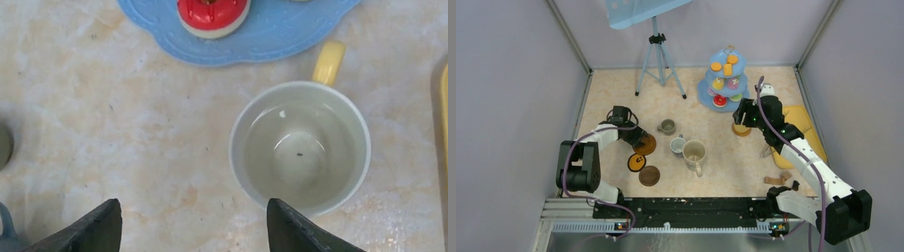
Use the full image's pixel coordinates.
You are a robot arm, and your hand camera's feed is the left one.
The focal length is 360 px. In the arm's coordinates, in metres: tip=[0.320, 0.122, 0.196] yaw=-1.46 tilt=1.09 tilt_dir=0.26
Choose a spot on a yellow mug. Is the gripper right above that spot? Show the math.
Yellow mug: pixel (300, 149)
Going straight down, the gripper lands at: (255, 217)
Error right in the image ≈ 0.043 m
Error up in the image ≈ 0.059 m
Image right, in the arm's axes = (cos(yaw), sin(yaw)) = (cos(-1.46), sin(-1.46)) = (0.111, -0.994)
Image up, in the arm's axes = (-sin(yaw), cos(yaw)) = (0.994, 0.111)
Move = error right × image right + error up × image up = 0.043 × (0.111, -0.994) + 0.059 × (0.994, 0.111) = (0.063, -0.036) m
Goal = tip + move = (0.320, 0.122) + (0.063, -0.036) = (0.383, 0.086) m
Length of the move = √(0.063² + (-0.036)²) = 0.073 m
Lined up (within 0.02 m)? 0.073 ≥ 0.02, so no
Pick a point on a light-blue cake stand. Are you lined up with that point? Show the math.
Light-blue cake stand: pixel (283, 33)
Going straight down, the gripper lands at: (255, 217)
Error right in the image ≈ 0.034 m
Error up in the image ≈ 0.161 m
Image right, in the arm's axes = (cos(yaw), sin(yaw)) = (cos(-1.46), sin(-1.46)) = (0.111, -0.994)
Image up, in the arm's axes = (-sin(yaw), cos(yaw)) = (0.994, 0.111)
Move = error right × image right + error up × image up = 0.034 × (0.111, -0.994) + 0.161 × (0.994, 0.111) = (0.164, -0.016) m
Goal = tip + move = (0.320, 0.122) + (0.164, -0.016) = (0.484, 0.106) m
Length of the move = √(0.164² + (-0.016)²) = 0.165 m
Lined up (within 0.02 m)? 0.165 ≥ 0.02, so no
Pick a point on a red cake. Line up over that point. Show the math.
Red cake: pixel (212, 7)
Going straight down, the gripper lands at: (255, 217)
Error right in the image ≈ -0.024 m
Error up in the image ≈ 0.180 m
Image right, in the arm's axes = (cos(yaw), sin(yaw)) = (cos(-1.46), sin(-1.46)) = (0.111, -0.994)
Image up, in the arm's axes = (-sin(yaw), cos(yaw)) = (0.994, 0.111)
Move = error right × image right + error up × image up = -0.024 × (0.111, -0.994) + 0.180 × (0.994, 0.111) = (0.176, 0.044) m
Goal = tip + move = (0.320, 0.122) + (0.176, 0.044) = (0.496, 0.166) m
Length of the move = √(0.176² + 0.044²) = 0.181 m
Lined up to begin with (within 0.02 m)? 0.181 ≥ 0.02, so no
